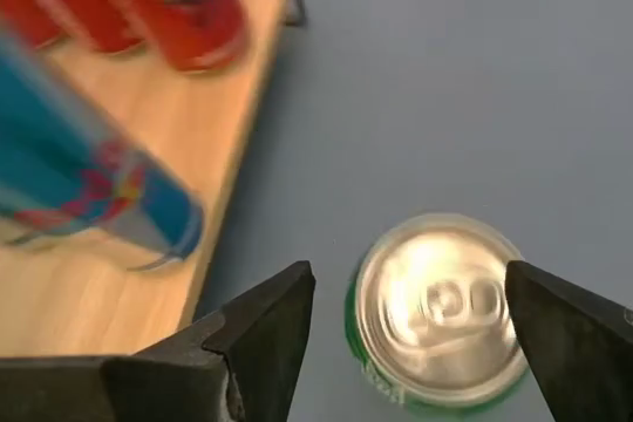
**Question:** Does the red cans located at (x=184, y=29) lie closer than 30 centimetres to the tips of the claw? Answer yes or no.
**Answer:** Yes

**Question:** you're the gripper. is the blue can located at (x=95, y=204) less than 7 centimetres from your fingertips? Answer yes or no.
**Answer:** No

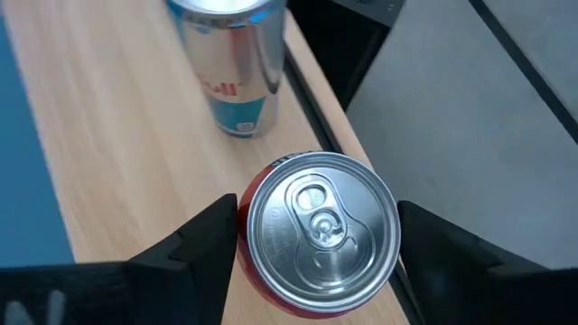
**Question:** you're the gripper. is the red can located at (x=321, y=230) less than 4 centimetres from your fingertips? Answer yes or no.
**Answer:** Yes

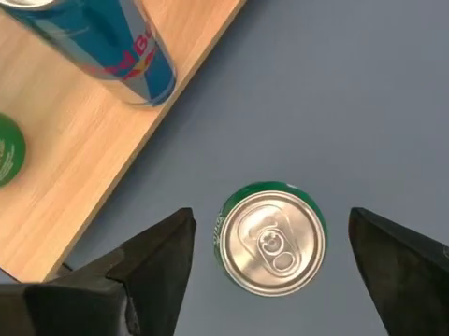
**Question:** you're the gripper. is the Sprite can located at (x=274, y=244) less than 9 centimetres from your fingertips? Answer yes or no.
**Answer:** Yes

